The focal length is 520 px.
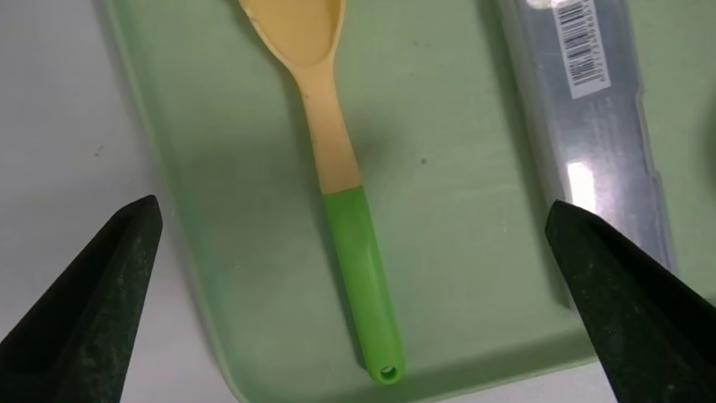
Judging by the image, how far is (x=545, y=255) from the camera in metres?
0.20

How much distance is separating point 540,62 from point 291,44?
79mm

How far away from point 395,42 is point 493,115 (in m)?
0.04

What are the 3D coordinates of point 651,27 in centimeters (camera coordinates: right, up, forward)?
(10.0, 6.0, 19.0)

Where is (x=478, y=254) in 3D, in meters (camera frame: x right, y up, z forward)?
(0.044, -0.020, 0.197)

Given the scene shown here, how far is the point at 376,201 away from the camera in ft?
0.62

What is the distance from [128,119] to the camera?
0.17 meters

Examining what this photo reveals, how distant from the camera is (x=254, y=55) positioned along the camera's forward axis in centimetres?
17.4

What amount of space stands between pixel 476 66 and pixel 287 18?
0.217 feet

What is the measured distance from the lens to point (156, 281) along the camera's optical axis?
0.605 ft

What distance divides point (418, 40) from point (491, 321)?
107mm

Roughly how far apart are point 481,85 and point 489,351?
0.330 ft

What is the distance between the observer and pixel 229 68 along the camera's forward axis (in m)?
0.17

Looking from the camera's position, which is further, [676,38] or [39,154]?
[676,38]

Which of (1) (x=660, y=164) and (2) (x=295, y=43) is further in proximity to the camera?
(1) (x=660, y=164)

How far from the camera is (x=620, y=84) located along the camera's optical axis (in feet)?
0.58

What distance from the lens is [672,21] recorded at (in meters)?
0.19

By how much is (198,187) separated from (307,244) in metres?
0.04

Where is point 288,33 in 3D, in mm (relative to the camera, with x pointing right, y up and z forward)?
(-22, 53, 165)

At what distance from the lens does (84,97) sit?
17.0cm

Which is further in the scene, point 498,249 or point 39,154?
point 498,249
